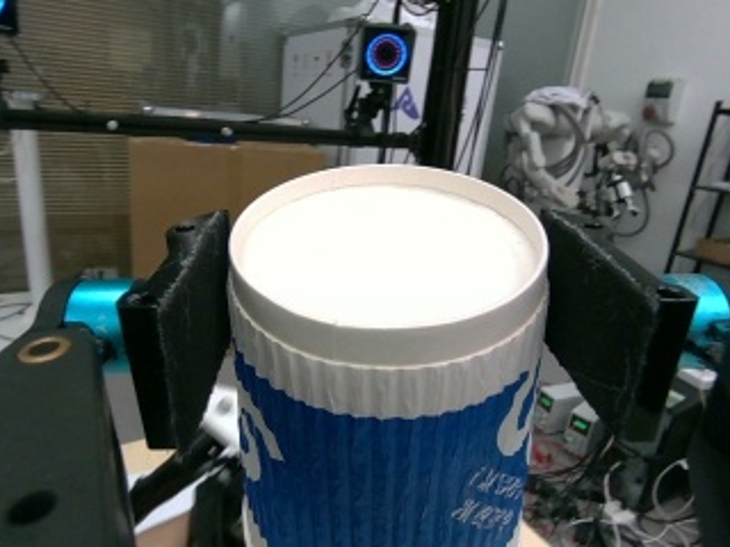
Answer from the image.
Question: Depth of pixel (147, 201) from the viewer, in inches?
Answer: 68.9in or so.

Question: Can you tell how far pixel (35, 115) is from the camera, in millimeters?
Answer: Close to 949mm.

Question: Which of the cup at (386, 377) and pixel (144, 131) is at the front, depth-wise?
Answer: The cup at (386, 377).

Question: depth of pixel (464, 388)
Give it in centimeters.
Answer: Looks like 8.2cm.

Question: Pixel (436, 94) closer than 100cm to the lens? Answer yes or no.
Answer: no

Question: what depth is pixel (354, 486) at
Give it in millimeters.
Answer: Close to 87mm.

